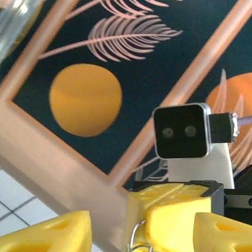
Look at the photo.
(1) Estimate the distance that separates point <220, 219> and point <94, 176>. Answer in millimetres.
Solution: 636 mm
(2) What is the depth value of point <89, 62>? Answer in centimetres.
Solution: 69 cm
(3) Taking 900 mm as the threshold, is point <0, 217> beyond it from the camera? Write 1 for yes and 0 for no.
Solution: 0
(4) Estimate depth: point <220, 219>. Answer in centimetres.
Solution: 8 cm
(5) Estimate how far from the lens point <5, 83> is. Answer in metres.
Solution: 0.72 m
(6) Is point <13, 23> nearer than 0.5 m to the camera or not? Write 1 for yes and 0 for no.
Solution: 0
